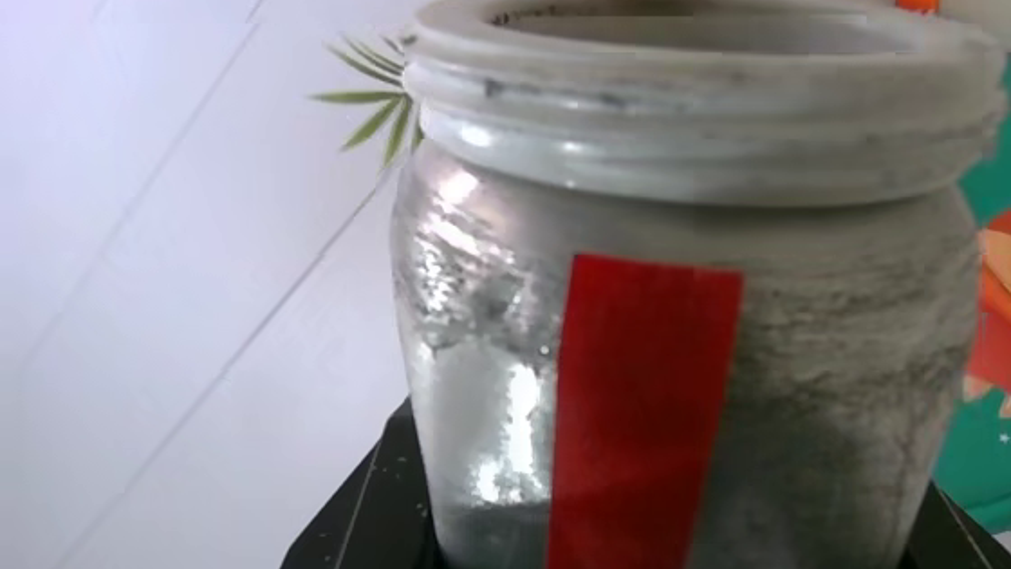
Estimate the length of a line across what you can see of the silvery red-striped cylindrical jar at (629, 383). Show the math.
Real size: about 4.6 cm
Edges: (406, 365), (950, 409)
Size in the image = sqrt((950 - 406)^2 + (409 - 365)^2) = 546 px
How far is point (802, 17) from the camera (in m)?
0.07
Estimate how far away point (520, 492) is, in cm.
5.6
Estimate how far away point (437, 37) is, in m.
0.06
